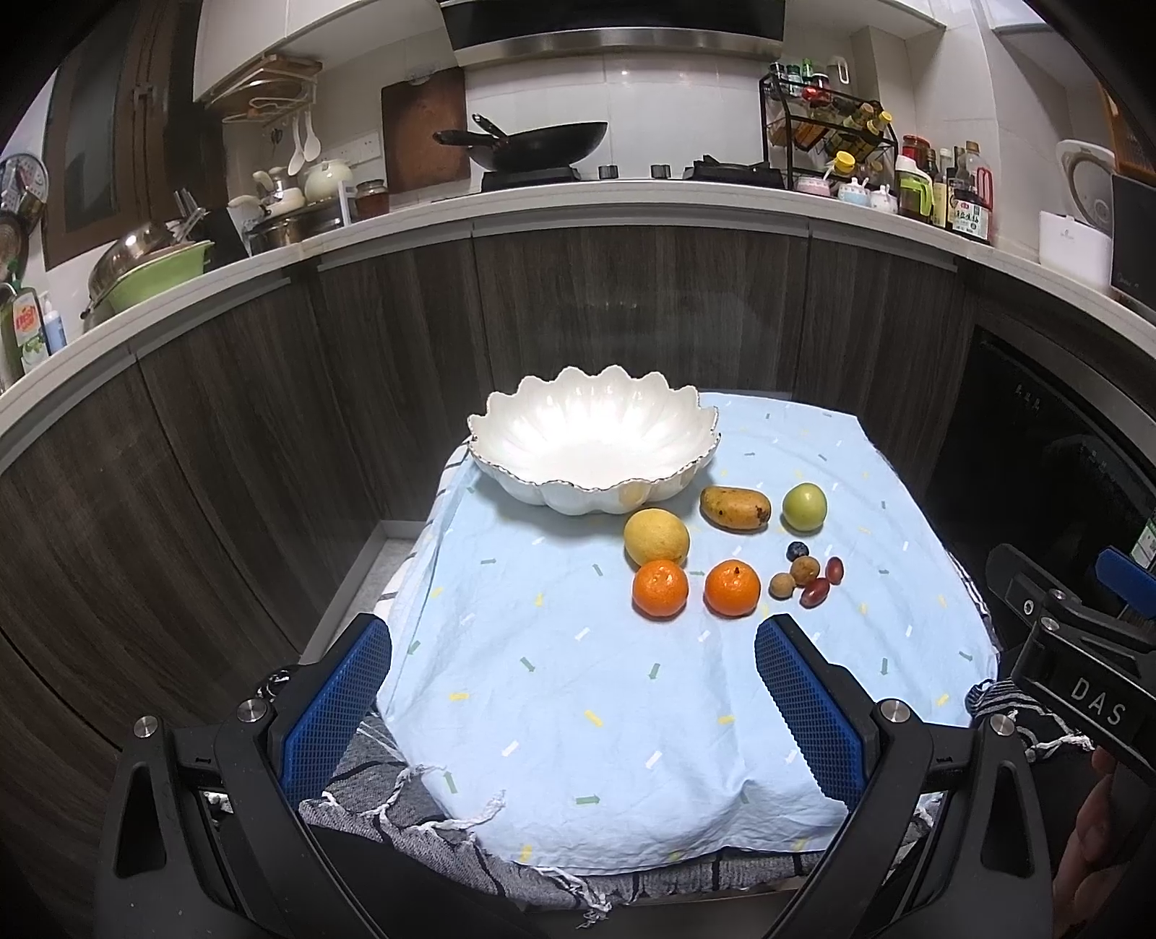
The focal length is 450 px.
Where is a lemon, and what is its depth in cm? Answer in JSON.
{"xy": [656, 536], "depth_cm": 36.2}
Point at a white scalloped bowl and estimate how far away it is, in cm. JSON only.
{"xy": [612, 441], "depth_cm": 56.2}
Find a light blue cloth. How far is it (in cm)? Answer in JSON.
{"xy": [628, 741], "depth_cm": 25.8}
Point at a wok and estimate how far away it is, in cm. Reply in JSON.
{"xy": [543, 148], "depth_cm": 71.7}
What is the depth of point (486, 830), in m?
0.212
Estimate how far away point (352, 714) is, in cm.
8.2
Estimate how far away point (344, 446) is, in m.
0.935
